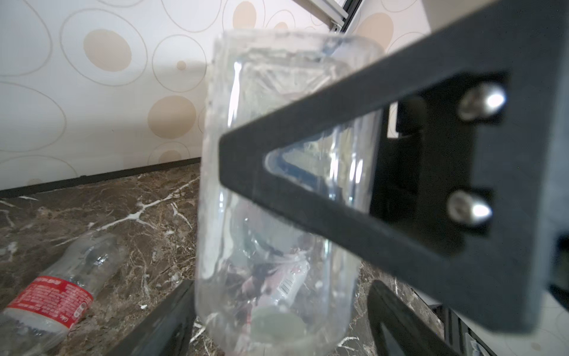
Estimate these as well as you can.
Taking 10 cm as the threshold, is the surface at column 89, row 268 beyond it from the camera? Yes.
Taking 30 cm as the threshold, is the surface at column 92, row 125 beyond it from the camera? Yes.
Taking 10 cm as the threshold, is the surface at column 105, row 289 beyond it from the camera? Yes.
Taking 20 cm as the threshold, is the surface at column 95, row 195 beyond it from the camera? Yes.
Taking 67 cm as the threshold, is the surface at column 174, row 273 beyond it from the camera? No.
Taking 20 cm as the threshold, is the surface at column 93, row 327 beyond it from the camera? Yes.
